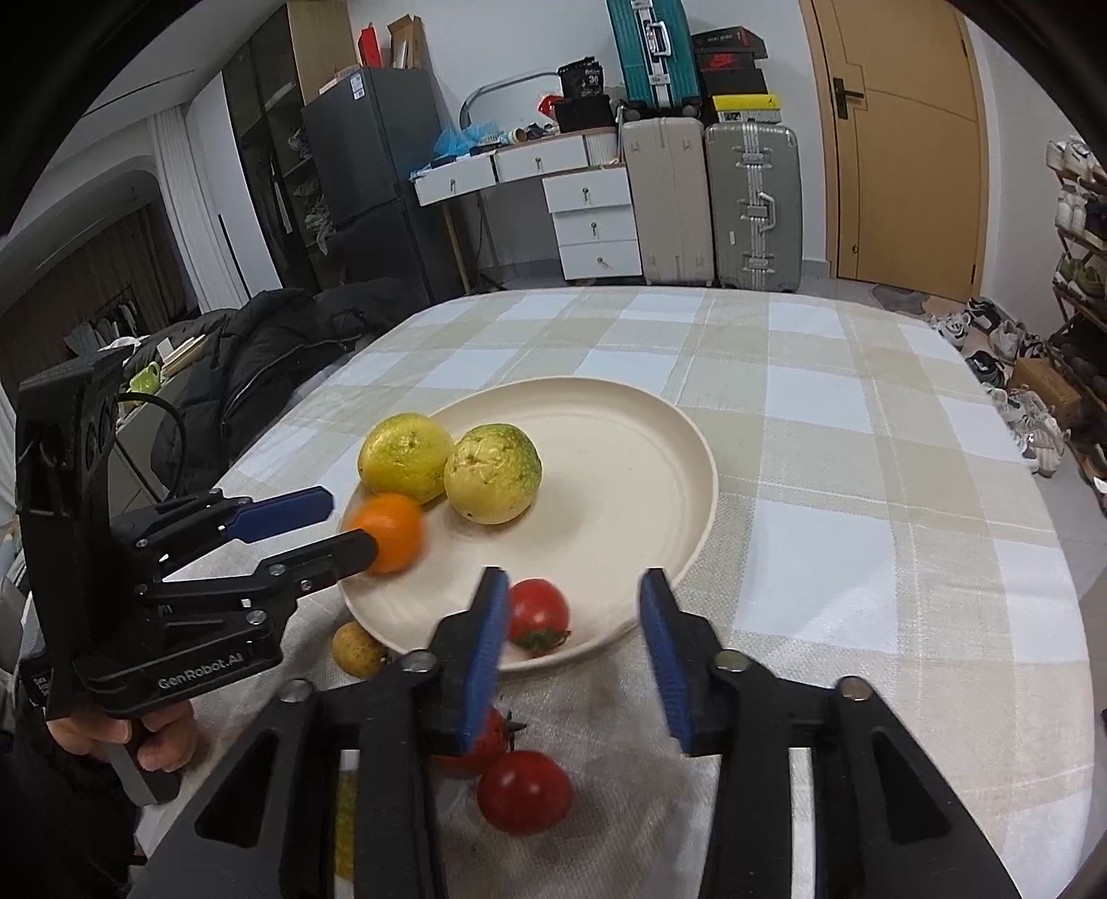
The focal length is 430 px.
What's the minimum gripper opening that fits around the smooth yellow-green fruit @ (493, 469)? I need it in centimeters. 4.6 centimeters
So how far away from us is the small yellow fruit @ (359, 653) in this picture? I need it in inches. 6.0 inches
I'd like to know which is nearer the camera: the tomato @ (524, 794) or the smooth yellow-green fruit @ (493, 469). the tomato
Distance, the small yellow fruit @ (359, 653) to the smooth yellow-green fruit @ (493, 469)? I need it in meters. 0.100 meters
